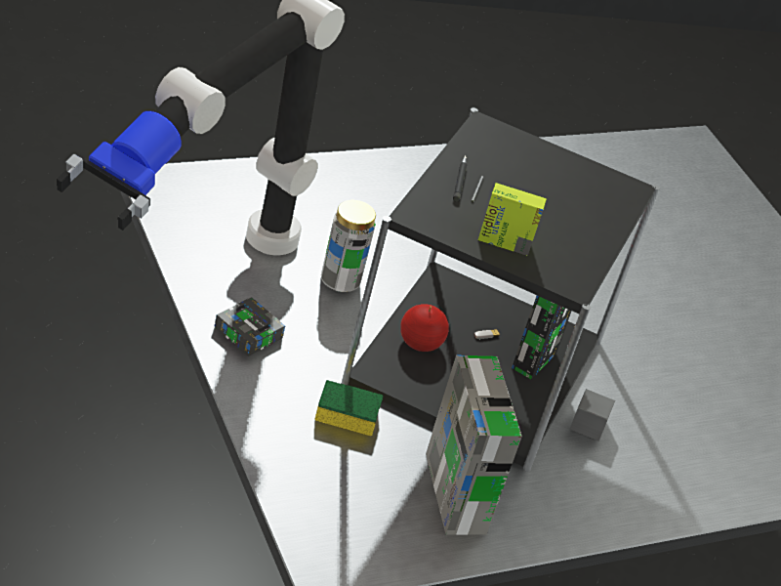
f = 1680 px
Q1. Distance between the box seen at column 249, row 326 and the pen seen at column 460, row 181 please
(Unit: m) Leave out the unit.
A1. 0.41

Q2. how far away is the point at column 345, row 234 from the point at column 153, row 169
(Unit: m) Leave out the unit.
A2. 0.41

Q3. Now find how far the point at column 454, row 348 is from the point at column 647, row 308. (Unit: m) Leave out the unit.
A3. 0.40

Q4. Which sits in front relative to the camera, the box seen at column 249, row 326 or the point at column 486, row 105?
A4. box seen at column 249, row 326

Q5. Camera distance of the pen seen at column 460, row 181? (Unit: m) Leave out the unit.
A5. 2.48

